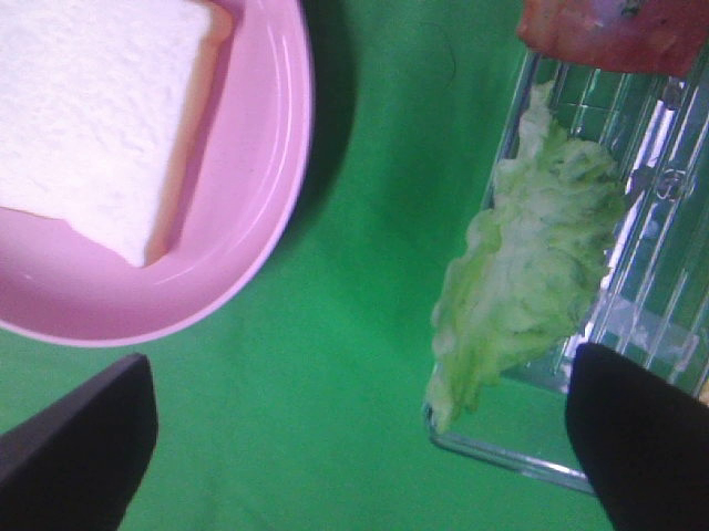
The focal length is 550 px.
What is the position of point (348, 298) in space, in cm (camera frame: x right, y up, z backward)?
(-0.2, -2.3, -24.1)

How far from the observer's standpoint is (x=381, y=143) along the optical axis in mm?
220

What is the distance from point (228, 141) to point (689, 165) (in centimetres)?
17.5

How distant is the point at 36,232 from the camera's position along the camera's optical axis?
0.251 metres

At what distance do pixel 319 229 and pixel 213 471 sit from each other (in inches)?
5.58

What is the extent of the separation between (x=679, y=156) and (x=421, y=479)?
6.91 inches

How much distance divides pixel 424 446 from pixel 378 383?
0.037 meters

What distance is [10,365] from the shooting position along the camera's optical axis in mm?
286

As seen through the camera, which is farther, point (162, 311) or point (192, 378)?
point (192, 378)

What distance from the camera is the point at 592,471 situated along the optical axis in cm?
11.1

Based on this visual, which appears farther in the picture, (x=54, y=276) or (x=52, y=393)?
(x=52, y=393)

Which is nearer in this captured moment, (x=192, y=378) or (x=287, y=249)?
(x=287, y=249)

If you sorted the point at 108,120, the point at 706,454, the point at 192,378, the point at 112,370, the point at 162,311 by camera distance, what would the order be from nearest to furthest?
the point at 706,454
the point at 112,370
the point at 108,120
the point at 162,311
the point at 192,378

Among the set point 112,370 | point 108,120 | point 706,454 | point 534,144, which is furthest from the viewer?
point 108,120

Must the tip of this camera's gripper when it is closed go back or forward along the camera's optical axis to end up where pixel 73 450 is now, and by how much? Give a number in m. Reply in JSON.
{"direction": "back", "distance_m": 0.032}

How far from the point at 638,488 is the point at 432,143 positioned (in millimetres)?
147

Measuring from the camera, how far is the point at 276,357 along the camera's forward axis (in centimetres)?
25.6

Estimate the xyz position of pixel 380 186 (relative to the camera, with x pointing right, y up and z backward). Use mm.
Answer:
(11, 24, -225)

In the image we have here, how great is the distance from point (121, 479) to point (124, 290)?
15.6cm

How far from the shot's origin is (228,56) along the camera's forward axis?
0.713 feet

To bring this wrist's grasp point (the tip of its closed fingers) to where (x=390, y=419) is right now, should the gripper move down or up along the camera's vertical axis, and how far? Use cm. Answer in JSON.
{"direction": "down", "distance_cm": 4.8}

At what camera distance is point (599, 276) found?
21.8 centimetres

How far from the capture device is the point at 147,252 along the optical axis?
228 millimetres

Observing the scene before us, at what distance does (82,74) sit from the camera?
0.208 metres

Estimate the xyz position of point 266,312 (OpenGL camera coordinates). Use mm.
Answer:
(-40, -30, -251)

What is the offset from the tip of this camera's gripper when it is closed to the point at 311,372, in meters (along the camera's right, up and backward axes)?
(-0.020, -0.027, -0.135)

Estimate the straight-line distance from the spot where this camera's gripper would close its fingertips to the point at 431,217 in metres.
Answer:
0.117
